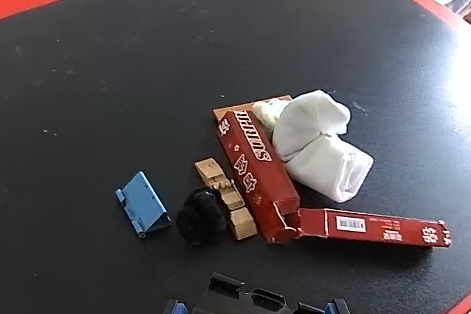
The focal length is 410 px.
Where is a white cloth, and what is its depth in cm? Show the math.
Pixel: (321, 150)
Edges: (277, 117), (369, 171)
Span in pixels = sqrt((369 - 277)**2 + (171 - 117)**2) = 107 px
Actual span ~ 6.4 cm
Distance = focal length * actual span / span in pixels = 410 * 6.4 / 107 = 24.5 cm
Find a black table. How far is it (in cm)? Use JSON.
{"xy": [21, 97], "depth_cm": 26.3}
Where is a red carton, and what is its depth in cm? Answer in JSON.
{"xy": [258, 173], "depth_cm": 22.9}
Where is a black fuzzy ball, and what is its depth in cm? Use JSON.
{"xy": [200, 218], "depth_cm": 20.0}
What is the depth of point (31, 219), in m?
0.207
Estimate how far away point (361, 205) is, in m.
0.245
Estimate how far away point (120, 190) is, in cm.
22.0
